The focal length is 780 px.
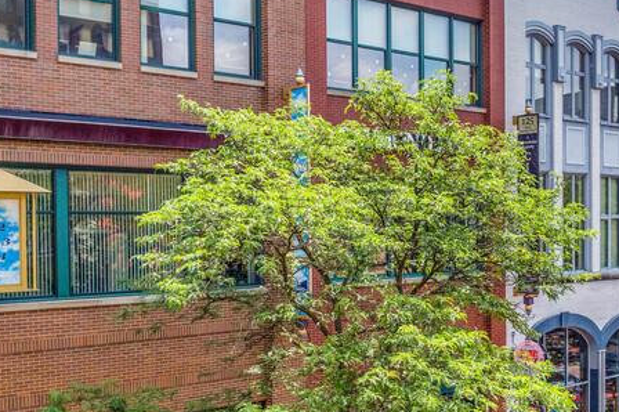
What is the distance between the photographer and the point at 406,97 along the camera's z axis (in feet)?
42.4

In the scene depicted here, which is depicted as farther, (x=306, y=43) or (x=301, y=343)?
(x=306, y=43)

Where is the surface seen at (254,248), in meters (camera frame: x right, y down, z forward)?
(-0.73, 0.58, 10.70)

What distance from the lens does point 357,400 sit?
9.69 m

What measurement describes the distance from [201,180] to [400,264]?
336cm

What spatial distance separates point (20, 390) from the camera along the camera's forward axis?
530 inches

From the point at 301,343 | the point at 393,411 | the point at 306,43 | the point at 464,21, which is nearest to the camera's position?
the point at 393,411

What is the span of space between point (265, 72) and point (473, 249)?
6739 millimetres

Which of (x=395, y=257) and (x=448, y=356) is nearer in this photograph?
(x=448, y=356)

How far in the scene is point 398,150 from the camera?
1281 centimetres

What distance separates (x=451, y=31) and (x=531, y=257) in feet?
32.0

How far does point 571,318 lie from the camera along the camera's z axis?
2217 cm

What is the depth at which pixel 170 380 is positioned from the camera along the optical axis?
15.0 metres

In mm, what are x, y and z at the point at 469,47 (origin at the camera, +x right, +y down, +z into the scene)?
(4289, -4223, 20922)

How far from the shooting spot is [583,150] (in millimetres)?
23211

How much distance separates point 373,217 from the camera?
11.6 m

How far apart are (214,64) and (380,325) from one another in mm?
7874

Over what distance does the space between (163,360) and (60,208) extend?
3.37 meters

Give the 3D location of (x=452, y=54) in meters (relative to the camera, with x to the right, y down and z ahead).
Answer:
(3.75, -3.94, 20.41)

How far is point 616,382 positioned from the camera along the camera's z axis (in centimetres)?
2392

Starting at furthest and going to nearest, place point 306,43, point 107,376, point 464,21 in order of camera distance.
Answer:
point 464,21 > point 306,43 > point 107,376

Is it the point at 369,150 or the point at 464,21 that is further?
the point at 464,21

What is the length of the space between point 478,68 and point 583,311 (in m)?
7.89
